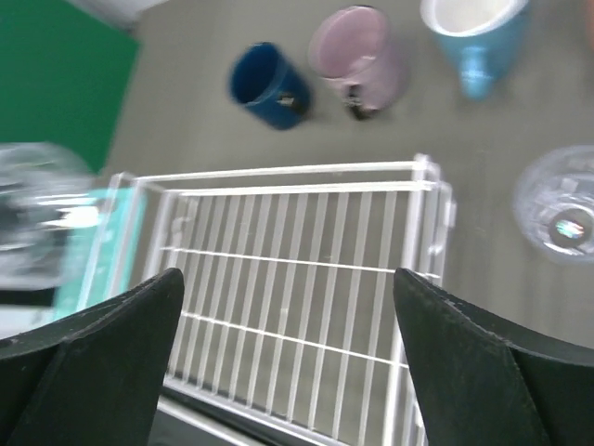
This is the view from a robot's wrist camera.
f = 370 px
How wide does the navy mug located at (x=279, y=88) measure? Answer in a sentence.
Measured across, the navy mug located at (x=279, y=88) comes to 7.7 cm.

Along whichever side is longest, how long is the navy mug located at (x=279, y=88)? Answer in a sentence.
The real-world length of the navy mug located at (x=279, y=88) comes to approximately 11.6 cm.

Calculate the distance from the mauve-pink mug located at (x=355, y=55) to the dish rack located at (x=288, y=253). Answer in a sentence.
The straight-line distance between the mauve-pink mug located at (x=355, y=55) and the dish rack located at (x=288, y=253) is 26.8 cm.

Find the distance between the navy mug located at (x=279, y=88) and the camera. Answer in a sentence.
Seen from the camera, the navy mug located at (x=279, y=88) lies at a depth of 44.2 cm.

